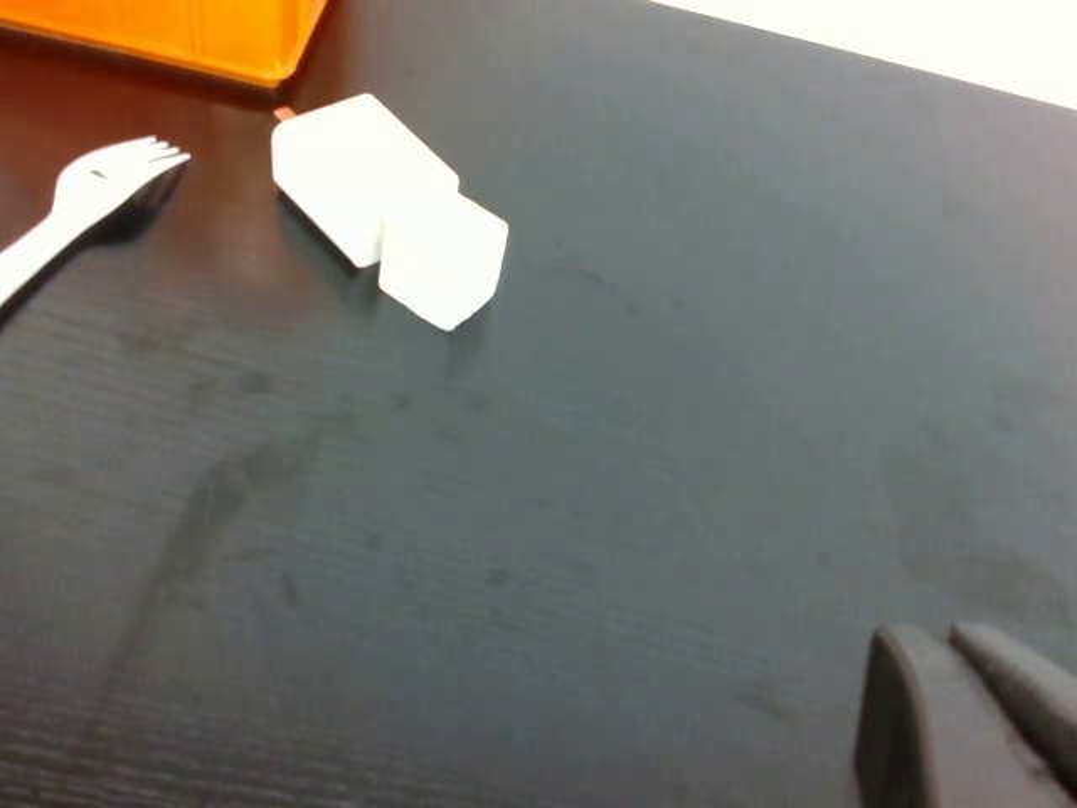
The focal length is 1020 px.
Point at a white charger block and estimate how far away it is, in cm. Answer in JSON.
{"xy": [354, 167], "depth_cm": 35.1}
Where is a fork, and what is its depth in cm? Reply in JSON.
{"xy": [122, 175], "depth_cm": 35.5}
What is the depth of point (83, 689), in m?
0.257
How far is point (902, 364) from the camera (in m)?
0.389
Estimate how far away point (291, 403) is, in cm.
32.2
